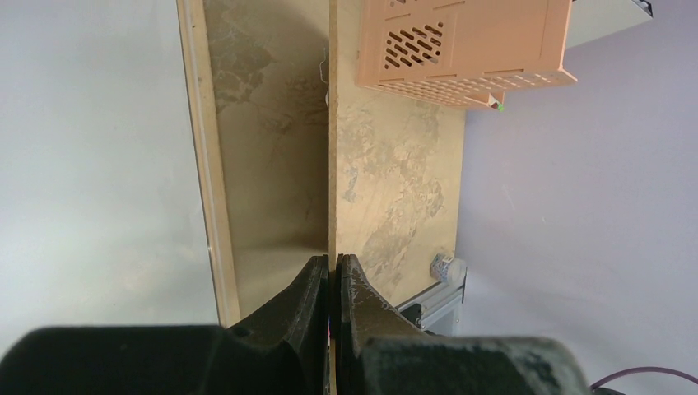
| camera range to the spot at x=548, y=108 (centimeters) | 68 |
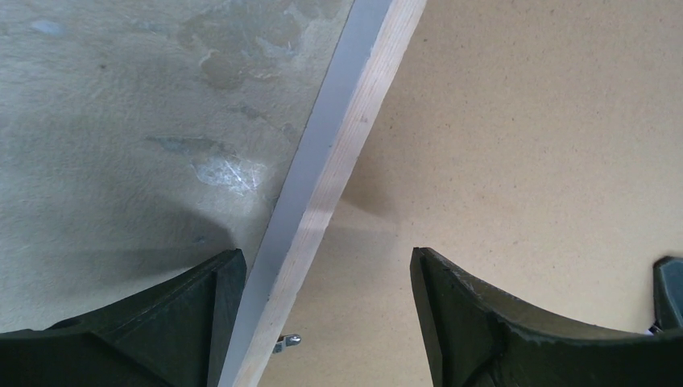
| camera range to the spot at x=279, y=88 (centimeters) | 13 |
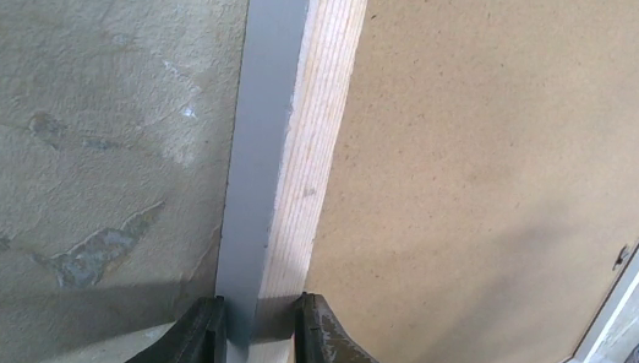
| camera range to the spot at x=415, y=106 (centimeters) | 15 |
